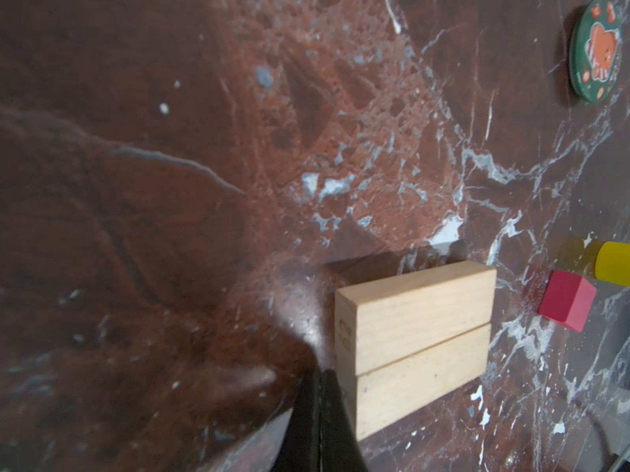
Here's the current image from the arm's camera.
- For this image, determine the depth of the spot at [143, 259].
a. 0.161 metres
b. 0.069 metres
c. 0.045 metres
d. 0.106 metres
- b
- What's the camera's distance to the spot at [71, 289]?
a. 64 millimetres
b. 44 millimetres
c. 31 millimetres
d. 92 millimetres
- a
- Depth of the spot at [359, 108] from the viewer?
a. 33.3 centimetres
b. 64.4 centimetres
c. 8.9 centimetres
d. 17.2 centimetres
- c
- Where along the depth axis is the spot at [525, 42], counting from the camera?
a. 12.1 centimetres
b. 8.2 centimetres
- a
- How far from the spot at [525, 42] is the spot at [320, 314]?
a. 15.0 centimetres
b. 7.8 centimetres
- a
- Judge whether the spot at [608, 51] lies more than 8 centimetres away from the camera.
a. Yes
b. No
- a
